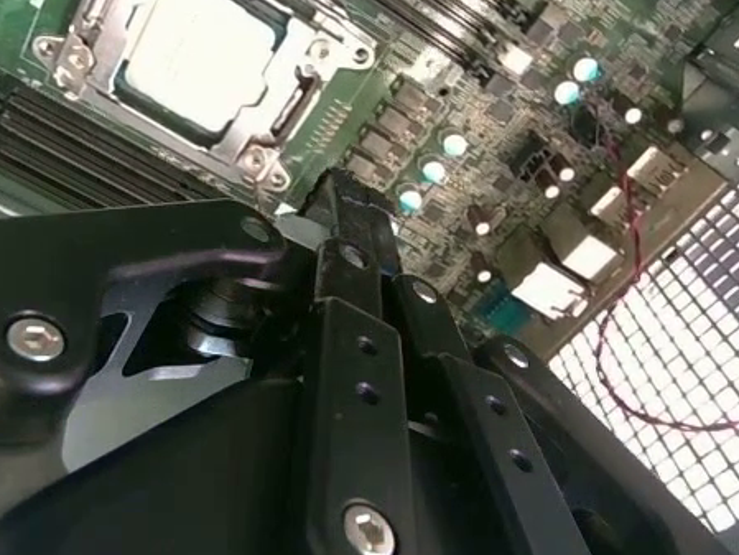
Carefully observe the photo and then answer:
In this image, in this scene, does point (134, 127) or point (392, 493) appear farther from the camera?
point (134, 127)

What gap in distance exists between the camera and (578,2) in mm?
217

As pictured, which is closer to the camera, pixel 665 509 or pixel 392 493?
pixel 392 493

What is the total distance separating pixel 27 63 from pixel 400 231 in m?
0.15

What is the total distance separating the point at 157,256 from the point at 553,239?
0.619 ft

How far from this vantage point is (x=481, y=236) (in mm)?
265

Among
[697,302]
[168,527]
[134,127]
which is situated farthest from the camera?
[134,127]

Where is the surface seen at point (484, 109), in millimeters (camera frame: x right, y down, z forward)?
(41, -60, 235)

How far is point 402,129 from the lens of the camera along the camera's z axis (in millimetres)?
230

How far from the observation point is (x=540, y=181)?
24.7 cm

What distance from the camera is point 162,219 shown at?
3.79 inches

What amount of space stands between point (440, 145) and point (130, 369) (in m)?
0.17

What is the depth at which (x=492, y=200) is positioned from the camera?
25.6cm

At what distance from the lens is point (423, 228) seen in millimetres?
261

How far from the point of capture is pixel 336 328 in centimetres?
9.2

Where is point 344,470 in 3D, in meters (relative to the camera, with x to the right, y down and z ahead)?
(-0.003, 0.020, 0.069)

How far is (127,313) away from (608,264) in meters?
0.19

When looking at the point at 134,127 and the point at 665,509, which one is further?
the point at 134,127

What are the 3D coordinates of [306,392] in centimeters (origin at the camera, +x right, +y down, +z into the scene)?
(-0.8, 1.4, 8.2)

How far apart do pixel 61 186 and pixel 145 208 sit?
168mm

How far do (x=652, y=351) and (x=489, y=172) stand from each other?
84 mm

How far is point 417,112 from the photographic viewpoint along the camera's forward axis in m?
0.23

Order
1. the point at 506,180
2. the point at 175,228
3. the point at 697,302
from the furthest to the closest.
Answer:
1. the point at 506,180
2. the point at 697,302
3. the point at 175,228
